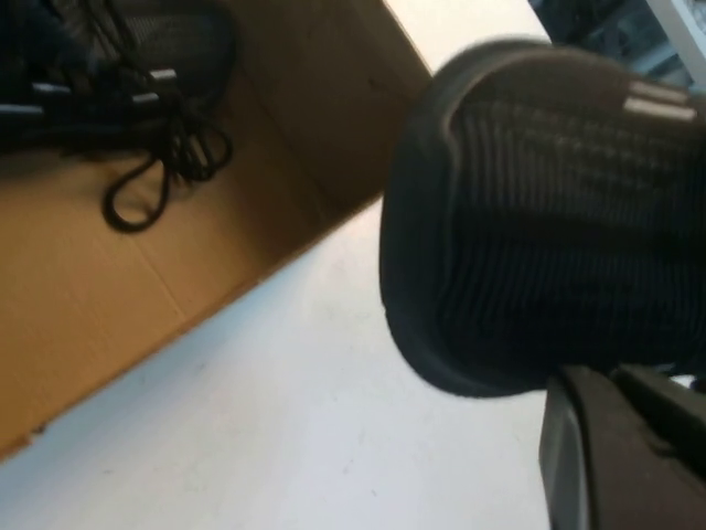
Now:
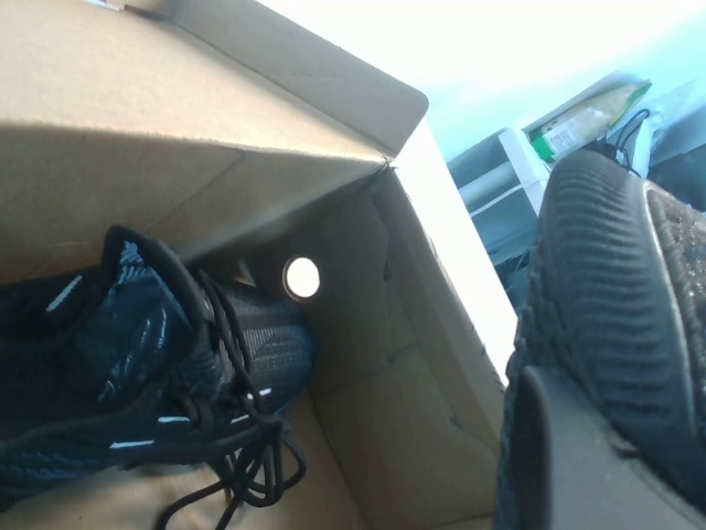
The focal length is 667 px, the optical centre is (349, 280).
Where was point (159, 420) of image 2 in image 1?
[34, 86]
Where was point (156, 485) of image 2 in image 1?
[100, 168]
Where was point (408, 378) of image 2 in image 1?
[327, 50]
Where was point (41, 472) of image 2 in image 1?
out of view
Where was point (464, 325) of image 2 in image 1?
out of view
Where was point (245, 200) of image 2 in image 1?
out of view
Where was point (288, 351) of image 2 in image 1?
[193, 38]
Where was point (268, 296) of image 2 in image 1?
out of view
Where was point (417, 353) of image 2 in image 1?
[328, 22]
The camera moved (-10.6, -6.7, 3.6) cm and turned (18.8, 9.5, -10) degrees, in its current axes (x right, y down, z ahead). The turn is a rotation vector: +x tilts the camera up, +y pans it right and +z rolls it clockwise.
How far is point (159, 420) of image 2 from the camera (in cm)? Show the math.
Same point in image 1: (34, 86)
Lens distortion: small
Without the rotation = (34, 86) rotated by (-18.8, -9.5, 10) degrees = (-69, 239)
Parallax in x = -69 - 159 = -228 px
Pixels from centre = -69 - 349 = -418 px
Depth = (focal length * move right - pixels from centre * move ahead) / parallax = (667 * (-10.6) - (-418) * 3.6) / (-228) = (-7070.2 - (-1504.8)) / (-228) = -5565.4 / (-228) = 24.4 cm
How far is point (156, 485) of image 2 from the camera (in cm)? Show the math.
Same point in image 1: (100, 168)
Lens distortion: small
Without the rotation = (100, 168) rotated by (-18.8, -9.5, 10) degrees = (-26, 333)
Parallax in x = -26 - 156 = -182 px
Pixels from centre = -26 - 349 = -375 px
Depth = (focal length * move right - pixels from centre * move ahead) / parallax = (667 * (-10.6) - (-375) * 3.6) / (-182) = (-7070.2 - (-1350)) / (-182) = -5720.2 / (-182) = 31.4 cm
